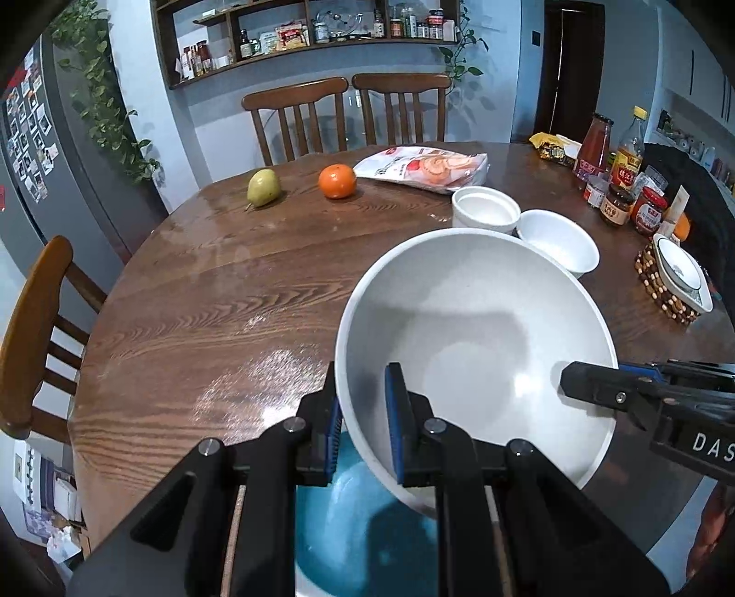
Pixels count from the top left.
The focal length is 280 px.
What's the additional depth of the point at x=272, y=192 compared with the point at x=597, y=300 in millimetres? 149 mm.
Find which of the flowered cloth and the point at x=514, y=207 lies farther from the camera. Not in frame.
